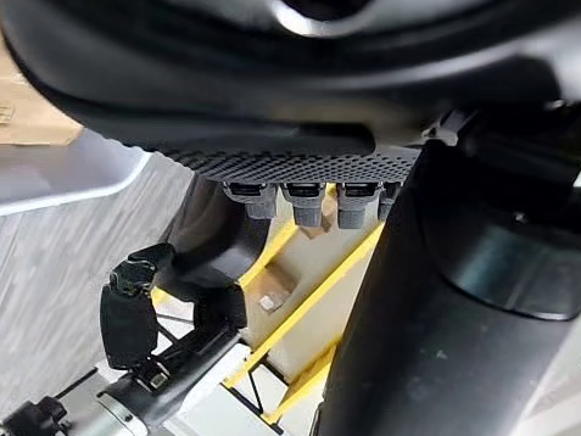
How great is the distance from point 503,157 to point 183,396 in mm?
356

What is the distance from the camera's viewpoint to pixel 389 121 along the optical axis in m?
0.067

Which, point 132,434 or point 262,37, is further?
point 132,434

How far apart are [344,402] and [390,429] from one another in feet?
0.044

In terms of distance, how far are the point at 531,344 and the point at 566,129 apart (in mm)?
40

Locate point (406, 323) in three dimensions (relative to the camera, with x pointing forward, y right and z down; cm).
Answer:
(7.1, 2.3, 2.1)

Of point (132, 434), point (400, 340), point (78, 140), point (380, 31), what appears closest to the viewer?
point (380, 31)

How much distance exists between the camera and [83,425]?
0.314 meters

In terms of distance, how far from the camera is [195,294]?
0.388 m

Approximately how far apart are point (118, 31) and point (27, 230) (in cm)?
147.5

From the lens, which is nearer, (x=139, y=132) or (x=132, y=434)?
(x=139, y=132)

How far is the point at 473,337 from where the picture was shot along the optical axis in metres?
0.064

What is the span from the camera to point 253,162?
100 mm

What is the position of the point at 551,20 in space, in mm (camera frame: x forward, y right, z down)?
(43, 31, -24)

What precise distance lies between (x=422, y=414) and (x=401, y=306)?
0.084ft

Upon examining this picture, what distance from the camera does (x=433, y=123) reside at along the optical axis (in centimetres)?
6.5

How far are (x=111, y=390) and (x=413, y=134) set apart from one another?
0.355 meters

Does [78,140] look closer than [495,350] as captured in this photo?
No

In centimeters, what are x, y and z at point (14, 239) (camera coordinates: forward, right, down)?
(127.6, -85.1, 7.3)

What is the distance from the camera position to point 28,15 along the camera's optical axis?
5.8 cm

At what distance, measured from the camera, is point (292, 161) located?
0.324 ft

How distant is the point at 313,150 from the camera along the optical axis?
7.9 centimetres

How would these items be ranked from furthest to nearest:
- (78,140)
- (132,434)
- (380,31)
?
(78,140) > (132,434) > (380,31)
